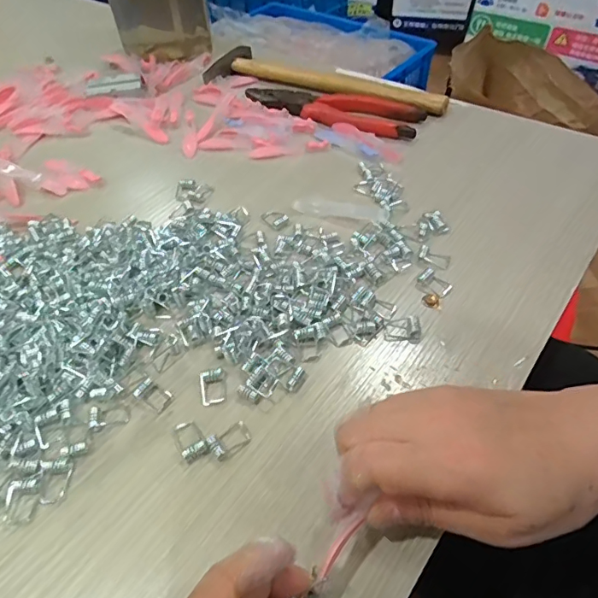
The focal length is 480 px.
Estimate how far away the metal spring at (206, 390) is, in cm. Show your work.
Opposite edges: (212, 369), (212, 405)
Actual size across the line of sight: about 2.3 cm
Apparent size = 405 - 369 = 36 px
Distance = focal length * actual size / apparent size = 480 * 2.3 / 36 = 30.7 cm
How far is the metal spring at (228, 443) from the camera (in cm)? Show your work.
Opposite edges: (209, 452), (249, 431)
Actual size across the line of sight: about 2.6 cm
Apparent size = sqrt((249 - 209)^2 + (452 - 431)^2) = 45 px
Distance = focal length * actual size / apparent size = 480 * 2.6 / 45 = 27.7 cm
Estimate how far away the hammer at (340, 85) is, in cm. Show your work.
Opposite edges: (210, 65), (448, 99)
Actual size across the line of sight: about 26.7 cm
Apparent size = sqrt((448 - 210)^2 + (99 - 65)^2) = 240 px
Distance = focal length * actual size / apparent size = 480 * 26.7 / 240 = 53.4 cm
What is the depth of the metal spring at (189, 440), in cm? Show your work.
Opposite edges: (180, 423), (199, 458)
Actual size across the line of sight: about 2.3 cm
Apparent size = sqrt((199 - 180)^2 + (458 - 423)^2) = 40 px
Distance = focal length * actual size / apparent size = 480 * 2.3 / 40 = 27.6 cm
